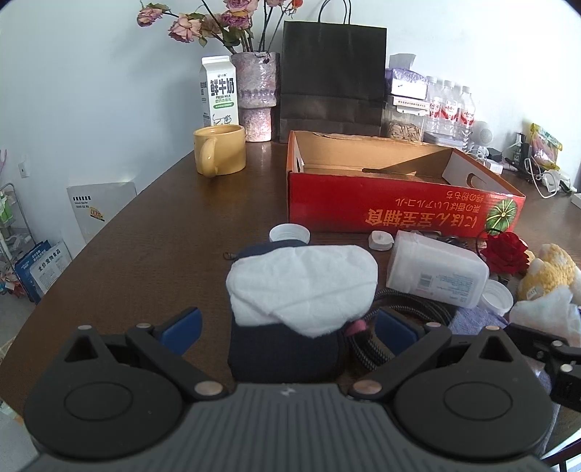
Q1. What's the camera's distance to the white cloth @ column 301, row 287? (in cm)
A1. 17.4 centimeters

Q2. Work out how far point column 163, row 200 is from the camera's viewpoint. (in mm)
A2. 382 millimeters

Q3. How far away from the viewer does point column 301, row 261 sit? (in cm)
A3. 19.5 centimeters

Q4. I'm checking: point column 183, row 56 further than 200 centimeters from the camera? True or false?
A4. false

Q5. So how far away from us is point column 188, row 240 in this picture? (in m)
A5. 0.295 meters

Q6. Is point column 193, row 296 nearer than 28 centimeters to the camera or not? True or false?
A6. true

